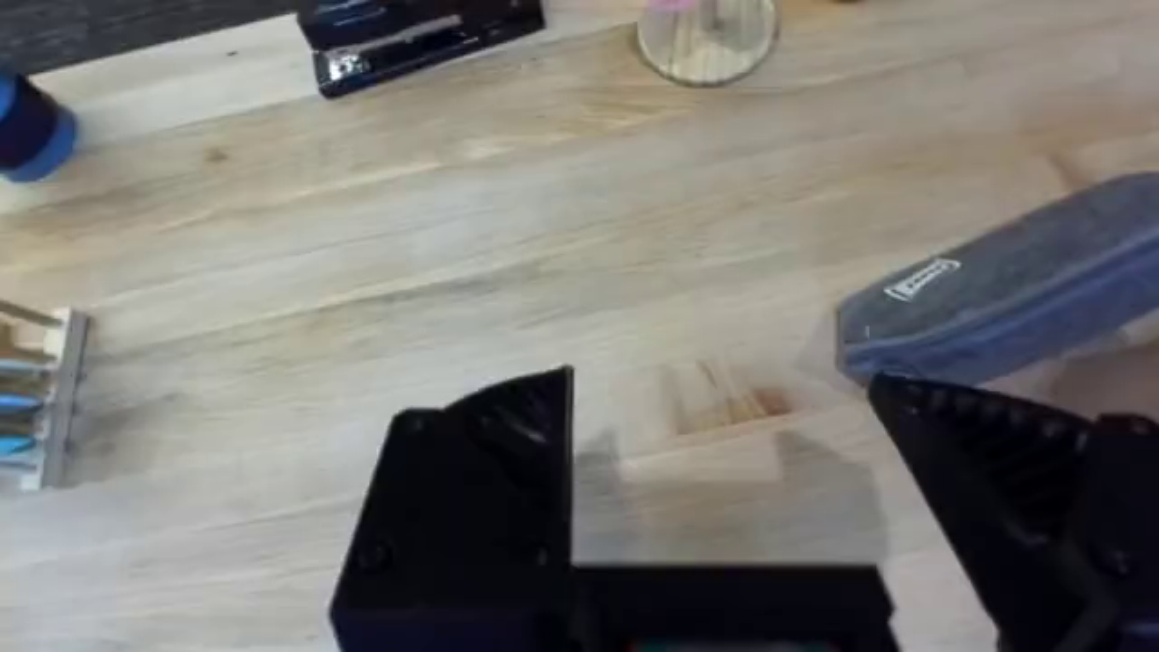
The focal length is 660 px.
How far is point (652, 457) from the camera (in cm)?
41.3
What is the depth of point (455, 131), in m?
0.502
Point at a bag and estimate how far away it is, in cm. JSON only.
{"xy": [1015, 288], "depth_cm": 32.7}
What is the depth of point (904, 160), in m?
0.451
